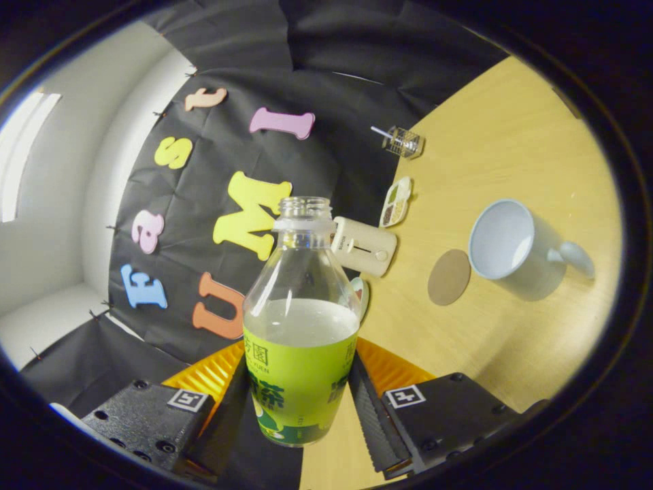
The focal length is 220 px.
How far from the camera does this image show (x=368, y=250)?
0.56 metres

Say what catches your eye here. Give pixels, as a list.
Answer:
- table [512, 137]

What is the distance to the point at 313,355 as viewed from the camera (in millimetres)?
84

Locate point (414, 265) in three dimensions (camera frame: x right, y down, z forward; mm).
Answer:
(204, 51, 476)

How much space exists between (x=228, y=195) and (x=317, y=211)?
0.87m

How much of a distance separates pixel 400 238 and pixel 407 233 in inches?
1.45

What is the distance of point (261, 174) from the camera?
0.83 meters

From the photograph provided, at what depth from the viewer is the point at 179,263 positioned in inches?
33.58

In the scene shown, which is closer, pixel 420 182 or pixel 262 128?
pixel 420 182

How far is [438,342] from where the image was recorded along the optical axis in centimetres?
27.2

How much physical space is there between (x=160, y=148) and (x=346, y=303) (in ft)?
4.37

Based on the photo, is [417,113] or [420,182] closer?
[420,182]

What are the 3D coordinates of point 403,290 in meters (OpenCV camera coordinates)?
(0.181, 0.119, 0.475)

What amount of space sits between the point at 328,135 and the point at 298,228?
0.89m

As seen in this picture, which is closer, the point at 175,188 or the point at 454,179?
the point at 454,179

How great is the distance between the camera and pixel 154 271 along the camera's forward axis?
849 millimetres

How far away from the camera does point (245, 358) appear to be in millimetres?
104

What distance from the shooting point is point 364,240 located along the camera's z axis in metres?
0.54
